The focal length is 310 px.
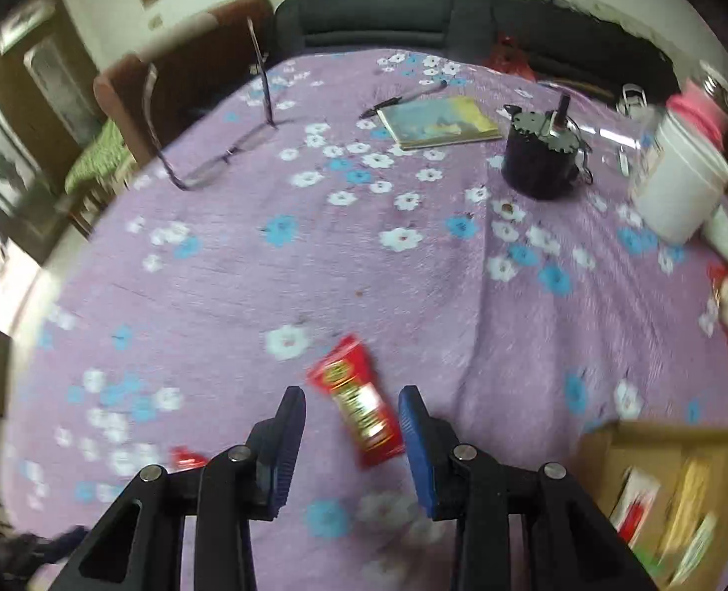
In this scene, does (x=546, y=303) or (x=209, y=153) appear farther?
(x=209, y=153)

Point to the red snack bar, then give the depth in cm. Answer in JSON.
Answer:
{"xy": [357, 402], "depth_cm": 14.6}

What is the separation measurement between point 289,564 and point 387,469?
0.260 feet

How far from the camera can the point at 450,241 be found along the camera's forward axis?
194 millimetres

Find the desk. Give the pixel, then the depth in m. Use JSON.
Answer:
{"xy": [235, 278], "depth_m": 0.202}

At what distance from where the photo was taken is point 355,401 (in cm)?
14.6

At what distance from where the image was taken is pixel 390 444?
0.448 ft

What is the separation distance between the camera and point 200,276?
0.681 feet

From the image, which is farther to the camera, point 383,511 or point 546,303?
point 546,303

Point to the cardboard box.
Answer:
(673, 447)

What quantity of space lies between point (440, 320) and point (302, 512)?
13.1 centimetres

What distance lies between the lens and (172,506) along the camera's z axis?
0.176 feet

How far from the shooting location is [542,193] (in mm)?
203

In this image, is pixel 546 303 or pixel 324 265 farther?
pixel 324 265

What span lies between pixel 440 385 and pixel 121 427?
0.224m

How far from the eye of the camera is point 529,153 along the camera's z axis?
0.604 ft

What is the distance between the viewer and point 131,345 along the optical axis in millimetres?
187

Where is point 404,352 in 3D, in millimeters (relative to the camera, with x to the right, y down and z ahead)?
(22, 31, 163)

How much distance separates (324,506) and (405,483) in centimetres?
4.4

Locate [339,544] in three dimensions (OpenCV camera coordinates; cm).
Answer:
(-1.1, 12.7, 11.8)
